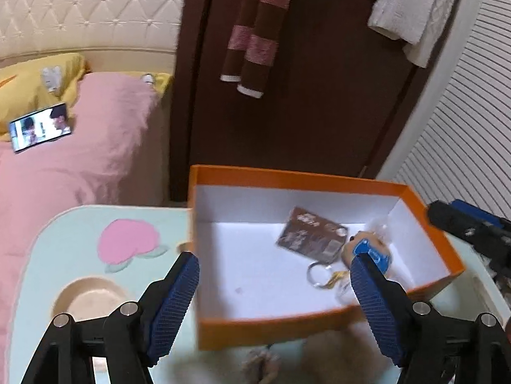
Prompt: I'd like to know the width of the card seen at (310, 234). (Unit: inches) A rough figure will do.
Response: The span of the card seen at (310, 234) from edge to edge is 2 inches.

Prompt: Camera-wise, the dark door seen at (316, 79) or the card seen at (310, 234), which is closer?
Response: Measured from the camera, the closer of the dark door seen at (316, 79) and the card seen at (310, 234) is the card.

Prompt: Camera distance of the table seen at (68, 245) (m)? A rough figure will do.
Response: From the viewpoint of this photo, the table seen at (68, 245) is 0.17 metres away.

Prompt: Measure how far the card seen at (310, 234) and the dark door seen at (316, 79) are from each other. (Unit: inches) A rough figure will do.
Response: The distance of the card seen at (310, 234) from the dark door seen at (316, 79) is about 25 inches.

